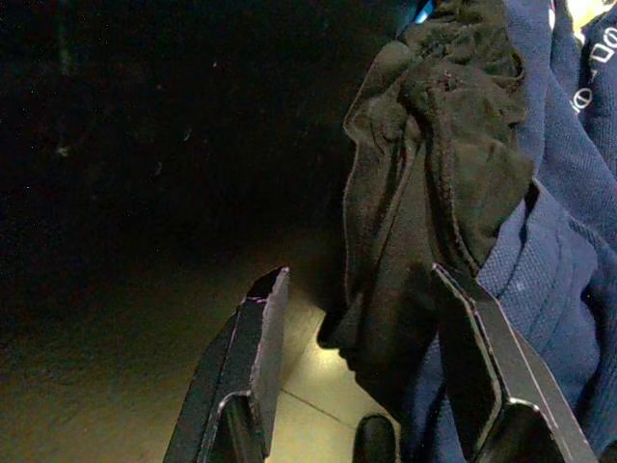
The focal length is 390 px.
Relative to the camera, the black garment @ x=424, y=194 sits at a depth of 135 mm.
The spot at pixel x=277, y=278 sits 105 mm from the camera.
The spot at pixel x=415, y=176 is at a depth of 138 mm.
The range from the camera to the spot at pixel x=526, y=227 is 128 mm.
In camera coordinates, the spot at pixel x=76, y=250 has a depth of 83 mm.
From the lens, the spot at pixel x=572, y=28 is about 210 mm away.
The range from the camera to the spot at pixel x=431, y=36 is 191 mm.
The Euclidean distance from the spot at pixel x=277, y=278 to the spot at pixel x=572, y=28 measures 220 mm.
